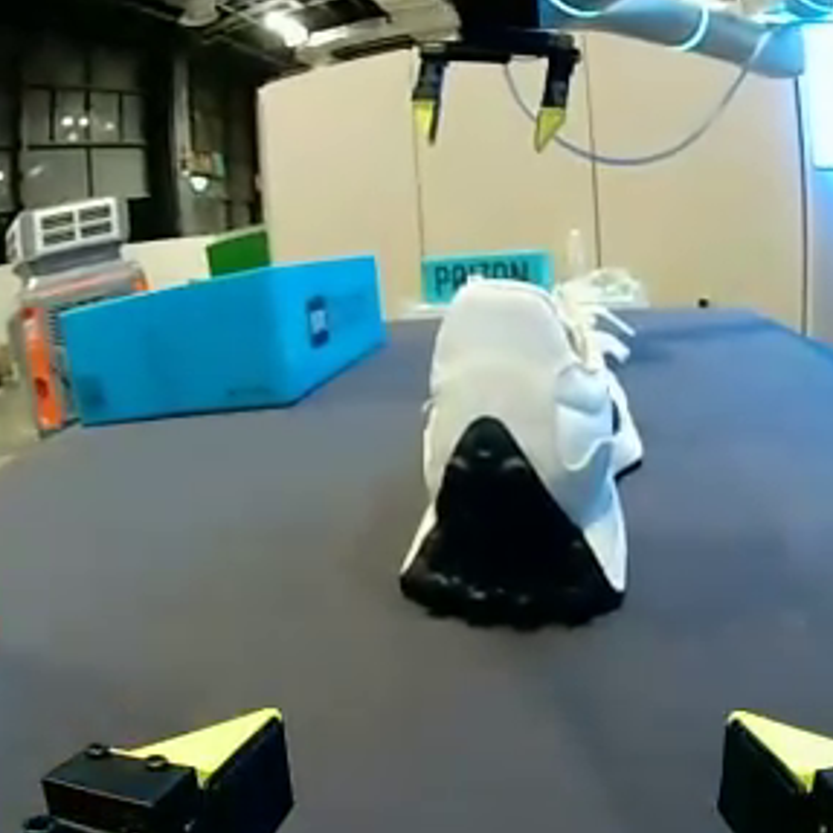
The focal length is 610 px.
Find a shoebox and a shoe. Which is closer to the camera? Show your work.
Shoebox: at (259, 338), depth ≈ 55.8 cm
Shoe: at (518, 547), depth ≈ 21.8 cm
Depths: 21.8 < 55.8
Closer to the camera: shoe
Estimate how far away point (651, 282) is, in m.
2.257
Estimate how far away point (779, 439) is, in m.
0.406
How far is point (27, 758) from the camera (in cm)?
15.3
